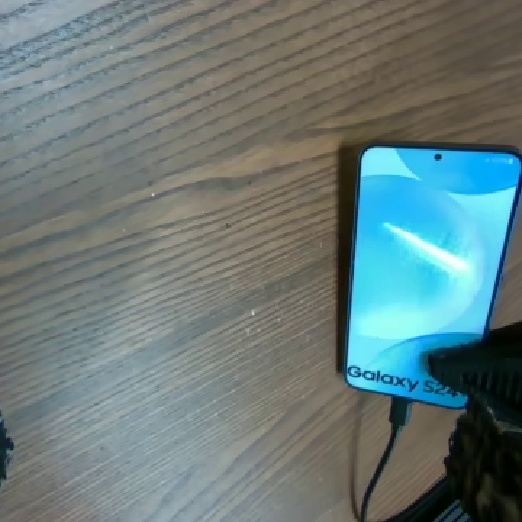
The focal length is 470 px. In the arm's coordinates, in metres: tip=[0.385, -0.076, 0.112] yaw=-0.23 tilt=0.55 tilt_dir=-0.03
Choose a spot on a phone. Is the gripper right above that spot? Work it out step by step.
Phone: at (438, 190)
Spot straight below the gripper: (85, 254)
Gap right in the image ≈ 0.161 m
Gap up in the image ≈ 0.018 m
Image right, in the arm's axes = (cos(yaw), sin(yaw)) = (cos(-0.23), sin(-0.23)) = (0.974, -0.228)
Image up, in the arm's axes = (-sin(yaw), cos(yaw)) = (0.228, 0.974)
Move = gap right × image right + gap up × image up = 0.161 × (0.974, -0.228) + 0.018 × (0.228, 0.974) = (0.161, -0.019) m
Target = tip + move = (0.385, -0.076) + (0.161, -0.019) = (0.546, -0.095) m
Length of the move = √(0.161² + (-0.019)²) = 0.162 m
Lined up (within 0.02 m)? 0.162 ≥ 0.02, so no
